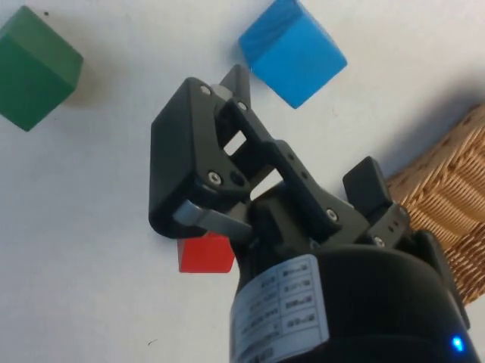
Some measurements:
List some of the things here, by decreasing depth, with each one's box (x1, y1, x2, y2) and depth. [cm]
1. brown wicker basket: [388, 105, 485, 303], 45.7 cm
2. red cube: [177, 232, 235, 273], 41.8 cm
3. blue cube: [239, 0, 347, 108], 29.6 cm
4. green cube: [0, 6, 83, 131], 28.4 cm

